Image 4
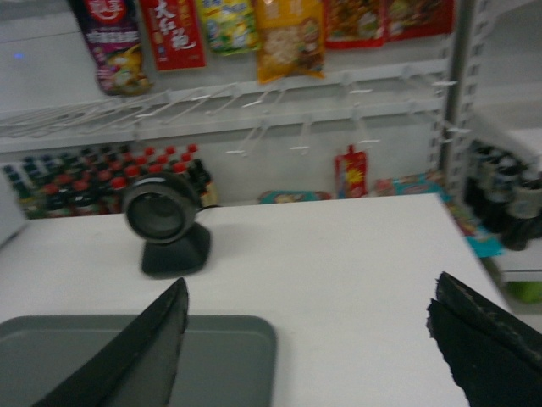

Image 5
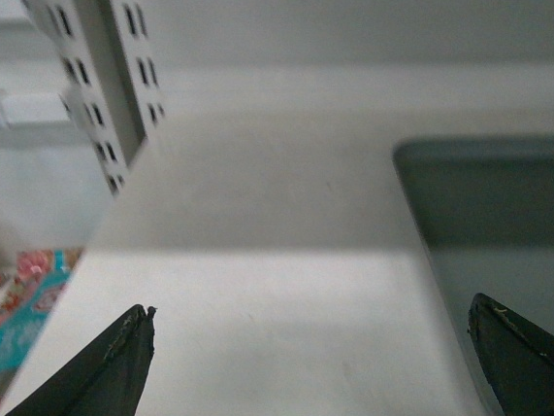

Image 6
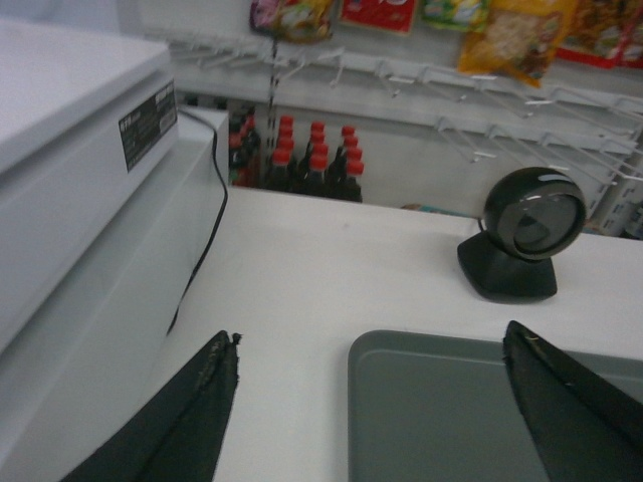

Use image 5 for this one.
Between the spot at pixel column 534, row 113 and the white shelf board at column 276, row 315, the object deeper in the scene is the spot at pixel column 534, row 113.
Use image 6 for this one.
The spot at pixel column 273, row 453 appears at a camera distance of 11 inches.
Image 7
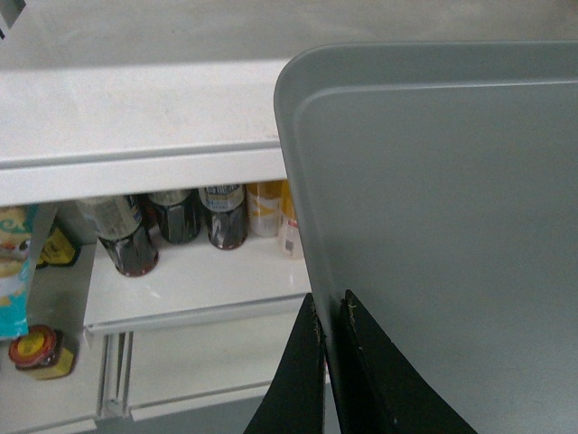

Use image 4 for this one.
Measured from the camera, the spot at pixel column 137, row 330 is 3 inches away.
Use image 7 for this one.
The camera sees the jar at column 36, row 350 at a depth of 22 inches.
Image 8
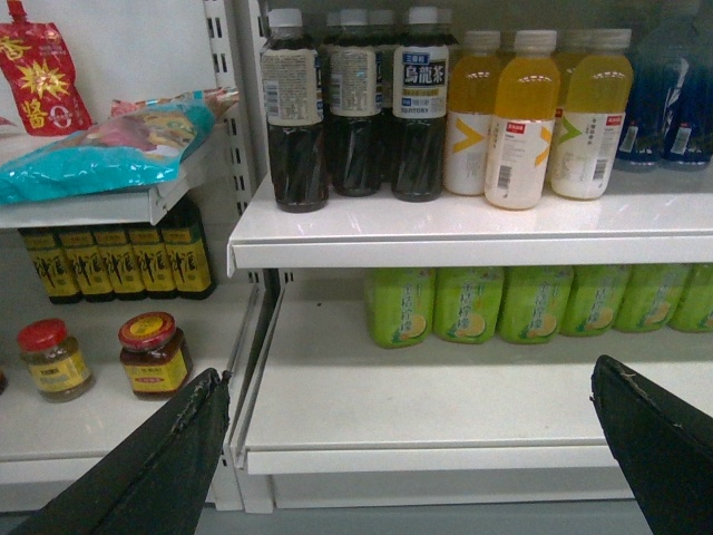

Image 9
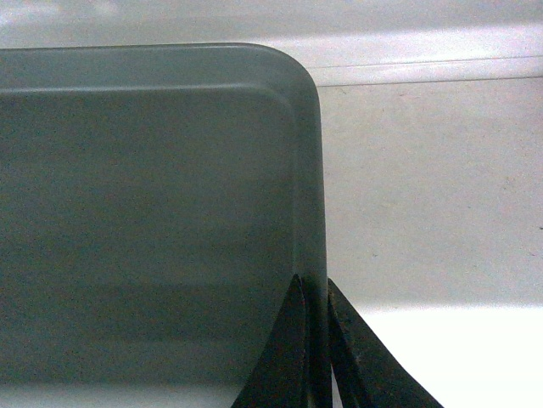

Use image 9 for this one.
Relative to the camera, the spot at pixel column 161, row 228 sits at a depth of 5 inches.
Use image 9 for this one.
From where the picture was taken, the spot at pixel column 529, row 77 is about 12 inches away.
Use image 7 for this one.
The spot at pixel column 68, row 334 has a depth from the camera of 25 inches.
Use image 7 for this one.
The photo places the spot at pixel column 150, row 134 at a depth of 12 inches.
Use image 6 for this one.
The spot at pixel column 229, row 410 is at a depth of 4 inches.
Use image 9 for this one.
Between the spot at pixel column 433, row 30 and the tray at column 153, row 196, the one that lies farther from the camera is the spot at pixel column 433, row 30.
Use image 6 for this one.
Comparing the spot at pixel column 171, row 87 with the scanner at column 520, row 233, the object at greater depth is the scanner at column 520, row 233.
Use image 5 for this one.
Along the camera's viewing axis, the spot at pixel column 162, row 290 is 10 inches out.
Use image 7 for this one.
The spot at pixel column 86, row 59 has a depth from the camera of 15 inches.
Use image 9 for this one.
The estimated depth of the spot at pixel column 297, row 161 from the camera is 5 inches.
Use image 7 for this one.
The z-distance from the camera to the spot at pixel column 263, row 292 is 23 inches.
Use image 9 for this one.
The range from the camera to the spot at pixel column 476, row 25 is 11 inches.
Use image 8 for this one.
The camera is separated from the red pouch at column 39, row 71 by 25 inches.
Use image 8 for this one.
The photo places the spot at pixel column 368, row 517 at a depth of 27 inches.
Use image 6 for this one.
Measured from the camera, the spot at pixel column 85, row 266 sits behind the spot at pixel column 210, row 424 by 6 inches.
